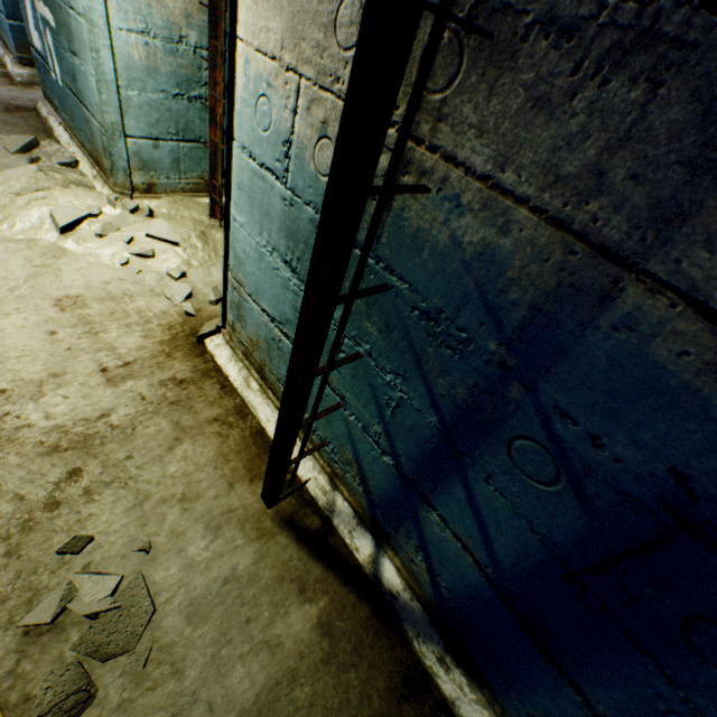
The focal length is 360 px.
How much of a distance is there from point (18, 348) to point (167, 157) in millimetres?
1989

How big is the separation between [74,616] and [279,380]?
1178 millimetres

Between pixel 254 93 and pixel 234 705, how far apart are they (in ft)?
7.12

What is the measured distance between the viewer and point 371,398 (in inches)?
53.6

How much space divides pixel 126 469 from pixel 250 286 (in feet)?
3.43

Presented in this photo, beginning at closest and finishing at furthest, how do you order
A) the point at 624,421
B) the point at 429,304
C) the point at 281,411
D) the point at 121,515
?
1. the point at 624,421
2. the point at 429,304
3. the point at 281,411
4. the point at 121,515

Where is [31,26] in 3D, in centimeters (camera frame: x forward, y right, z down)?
(340, -309, -315)

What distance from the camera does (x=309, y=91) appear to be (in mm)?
1107

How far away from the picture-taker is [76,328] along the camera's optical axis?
7.07 ft

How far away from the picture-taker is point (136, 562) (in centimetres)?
145

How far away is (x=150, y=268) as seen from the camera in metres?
2.71

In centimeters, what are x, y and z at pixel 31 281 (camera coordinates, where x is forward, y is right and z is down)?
(231, -211, -50)

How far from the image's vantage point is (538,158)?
72 cm

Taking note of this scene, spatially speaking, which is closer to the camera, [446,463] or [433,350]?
[433,350]

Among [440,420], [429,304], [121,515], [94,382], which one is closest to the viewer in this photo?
[429,304]

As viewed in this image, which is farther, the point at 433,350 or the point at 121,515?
the point at 121,515

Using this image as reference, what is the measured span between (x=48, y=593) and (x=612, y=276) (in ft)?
6.61

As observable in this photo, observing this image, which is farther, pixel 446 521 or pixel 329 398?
pixel 329 398

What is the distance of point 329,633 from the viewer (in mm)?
1460

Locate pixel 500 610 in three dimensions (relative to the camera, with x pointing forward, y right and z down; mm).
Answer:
(1177, 465, 826)

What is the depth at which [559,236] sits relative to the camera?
2.41 ft

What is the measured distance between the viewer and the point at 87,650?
3.95ft

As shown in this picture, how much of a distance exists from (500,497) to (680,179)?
33.3 inches
